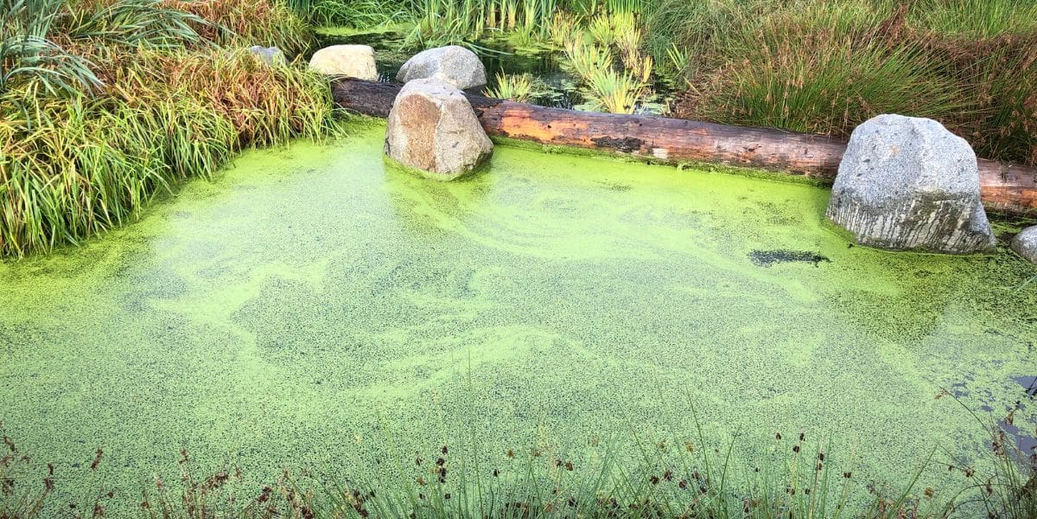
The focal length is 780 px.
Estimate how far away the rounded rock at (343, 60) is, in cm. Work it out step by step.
Edge pixels: (309, 62), (377, 72)
Physical span ≈ 39.9 cm
Apparent span = √((377 − 309)² + (72 − 62)²) = 69 px
Depth = focal length × physical span ÷ apparent span = 780 × 39.9 ÷ 69 = 451.0 cm
